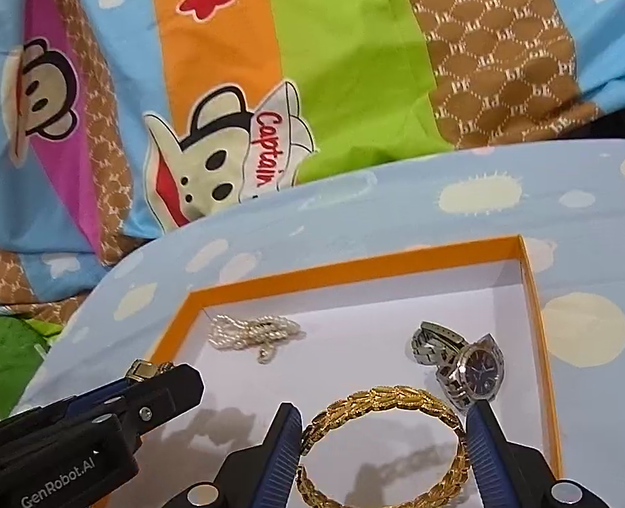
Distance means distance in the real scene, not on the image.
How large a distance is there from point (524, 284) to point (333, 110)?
284mm

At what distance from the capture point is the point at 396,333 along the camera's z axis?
206mm

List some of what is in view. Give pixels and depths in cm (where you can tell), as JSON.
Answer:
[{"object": "gold leaf-pattern bracelet", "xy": [382, 464]}, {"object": "orange-rimmed white box", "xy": [538, 357]}, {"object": "pearl bracelet", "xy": [253, 333]}, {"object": "bright striped cartoon blanket", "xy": [348, 24], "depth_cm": 38.3}, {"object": "silver watch", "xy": [459, 359], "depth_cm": 15.4}]

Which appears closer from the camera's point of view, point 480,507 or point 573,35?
point 480,507

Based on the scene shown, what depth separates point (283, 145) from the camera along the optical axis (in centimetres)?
43.1

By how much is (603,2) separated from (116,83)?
1.839 feet

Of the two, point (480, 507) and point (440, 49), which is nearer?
point (480, 507)

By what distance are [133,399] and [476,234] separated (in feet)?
0.70

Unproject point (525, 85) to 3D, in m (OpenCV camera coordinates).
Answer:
(0.180, -0.157, 0.318)

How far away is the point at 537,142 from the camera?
0.31m

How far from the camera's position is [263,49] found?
41.5 centimetres

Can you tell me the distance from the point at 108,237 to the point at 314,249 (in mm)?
360

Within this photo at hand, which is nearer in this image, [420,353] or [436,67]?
[420,353]

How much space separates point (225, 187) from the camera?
1.470ft

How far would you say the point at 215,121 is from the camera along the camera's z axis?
0.44m

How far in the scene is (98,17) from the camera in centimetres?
43.0

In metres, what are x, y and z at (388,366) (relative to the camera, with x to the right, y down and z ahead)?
(0.036, 0.053, 0.192)

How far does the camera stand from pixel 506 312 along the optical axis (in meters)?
0.18
